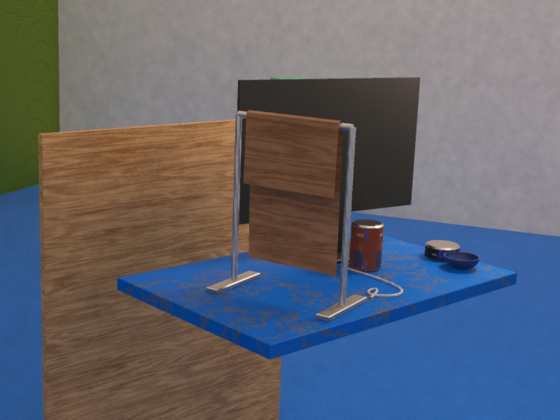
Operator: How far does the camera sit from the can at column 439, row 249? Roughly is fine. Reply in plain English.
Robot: Its depth is about 7 feet.
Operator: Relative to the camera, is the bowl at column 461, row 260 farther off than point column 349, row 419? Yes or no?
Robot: No.
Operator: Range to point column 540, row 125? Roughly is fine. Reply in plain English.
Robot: Its depth is about 18 feet.
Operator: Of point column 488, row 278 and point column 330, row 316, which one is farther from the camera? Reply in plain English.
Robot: Point column 488, row 278, it's more distant.
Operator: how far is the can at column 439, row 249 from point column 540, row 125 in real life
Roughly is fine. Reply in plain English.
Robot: 11 feet
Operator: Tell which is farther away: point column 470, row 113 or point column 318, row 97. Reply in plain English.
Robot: The more distant is point column 470, row 113.
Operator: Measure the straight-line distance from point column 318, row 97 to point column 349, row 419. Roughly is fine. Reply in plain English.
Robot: That's roughly 4 feet.
